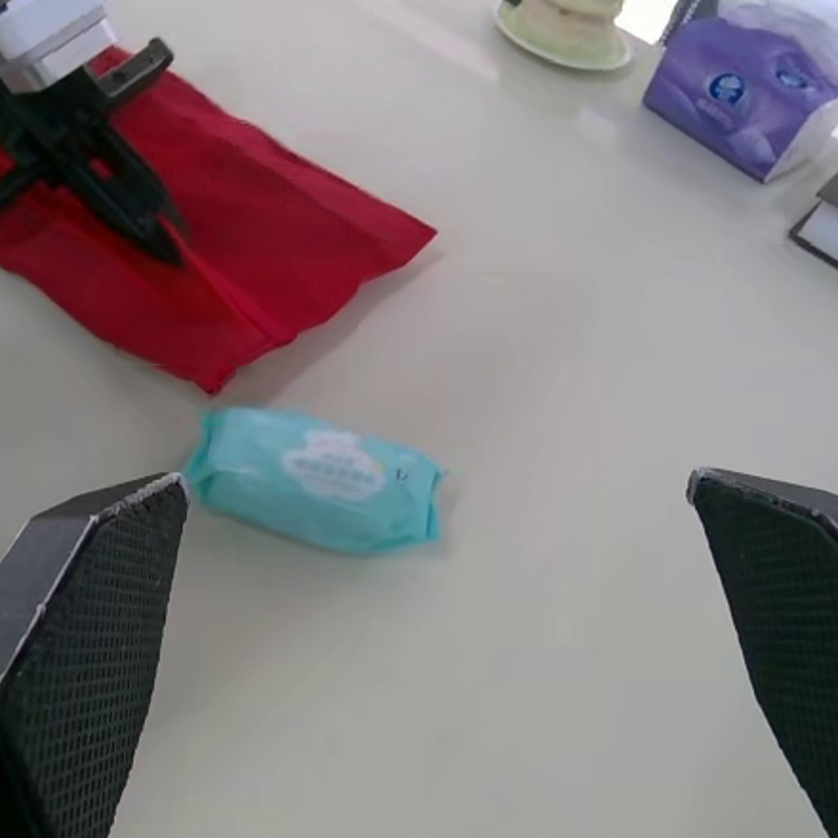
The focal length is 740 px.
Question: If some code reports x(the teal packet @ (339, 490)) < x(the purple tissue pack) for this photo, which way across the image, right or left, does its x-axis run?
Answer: right

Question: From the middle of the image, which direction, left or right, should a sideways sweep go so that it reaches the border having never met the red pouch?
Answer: right

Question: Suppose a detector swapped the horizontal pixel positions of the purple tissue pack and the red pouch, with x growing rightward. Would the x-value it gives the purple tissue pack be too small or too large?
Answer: too small

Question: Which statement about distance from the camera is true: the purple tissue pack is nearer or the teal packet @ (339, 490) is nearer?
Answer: the teal packet is nearer

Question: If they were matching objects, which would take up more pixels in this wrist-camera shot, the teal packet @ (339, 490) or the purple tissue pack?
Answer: the teal packet

